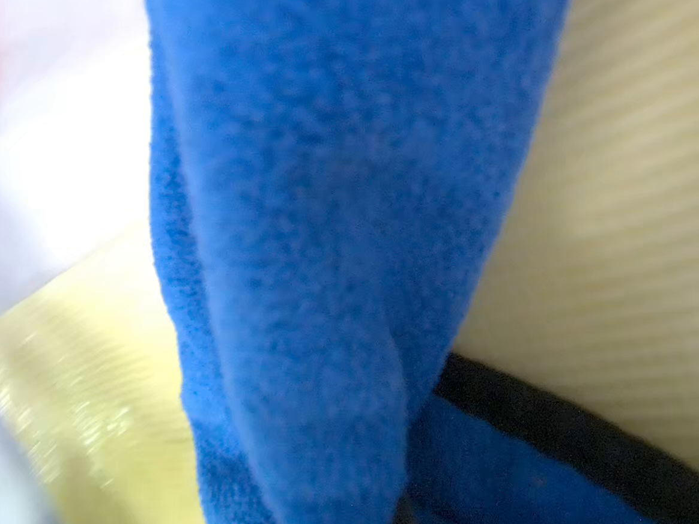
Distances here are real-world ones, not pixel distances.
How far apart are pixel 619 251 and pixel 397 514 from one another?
0.191ft

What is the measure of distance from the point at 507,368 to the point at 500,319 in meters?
0.013

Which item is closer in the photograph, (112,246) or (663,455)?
(663,455)

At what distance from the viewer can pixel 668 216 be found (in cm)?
6.5

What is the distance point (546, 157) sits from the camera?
73mm

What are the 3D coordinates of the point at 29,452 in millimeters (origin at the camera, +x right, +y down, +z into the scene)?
(-176, 96, 231)

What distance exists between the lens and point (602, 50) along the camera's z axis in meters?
0.063

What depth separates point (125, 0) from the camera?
0.107m

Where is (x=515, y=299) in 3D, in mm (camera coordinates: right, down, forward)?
(33, 7, 82)

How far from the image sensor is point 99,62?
12.0cm

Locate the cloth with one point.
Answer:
(339, 144)

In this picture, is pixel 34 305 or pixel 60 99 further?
pixel 34 305

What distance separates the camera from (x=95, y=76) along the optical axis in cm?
12.2

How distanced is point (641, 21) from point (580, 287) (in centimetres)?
4.2

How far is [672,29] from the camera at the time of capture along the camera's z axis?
58 mm

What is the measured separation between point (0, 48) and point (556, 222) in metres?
0.194

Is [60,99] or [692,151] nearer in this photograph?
[692,151]

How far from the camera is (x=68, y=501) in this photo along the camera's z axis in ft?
0.711
